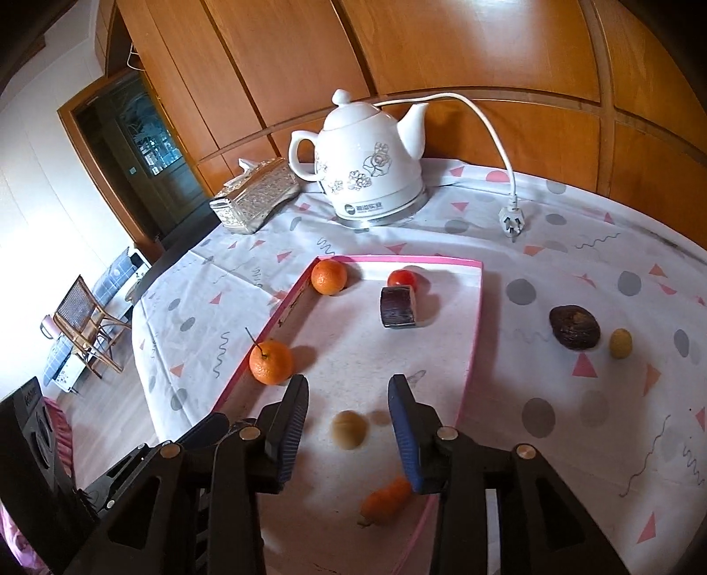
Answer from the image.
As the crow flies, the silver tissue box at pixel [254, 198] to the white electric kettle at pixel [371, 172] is 28.5 centimetres.
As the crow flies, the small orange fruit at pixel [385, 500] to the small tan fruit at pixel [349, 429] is 5.9 centimetres.
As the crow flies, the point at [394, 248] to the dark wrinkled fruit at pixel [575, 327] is 21.2 centimetres.
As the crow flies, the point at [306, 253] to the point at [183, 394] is 25.3 centimetres.
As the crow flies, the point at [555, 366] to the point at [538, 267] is 10.1 centimetres.
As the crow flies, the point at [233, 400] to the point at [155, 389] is 18.5 centimetres.
